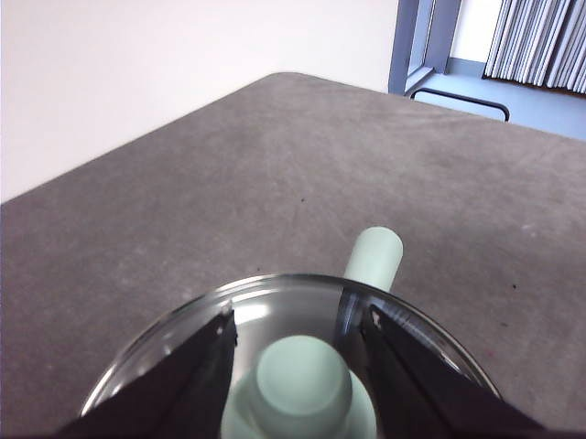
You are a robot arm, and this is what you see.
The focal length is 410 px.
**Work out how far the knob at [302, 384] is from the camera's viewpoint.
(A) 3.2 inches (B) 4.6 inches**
B

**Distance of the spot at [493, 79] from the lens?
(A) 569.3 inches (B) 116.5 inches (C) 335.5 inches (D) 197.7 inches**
B

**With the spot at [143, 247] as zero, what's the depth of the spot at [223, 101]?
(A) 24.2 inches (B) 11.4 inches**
B

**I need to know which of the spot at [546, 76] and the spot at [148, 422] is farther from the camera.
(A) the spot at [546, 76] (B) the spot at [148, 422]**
A

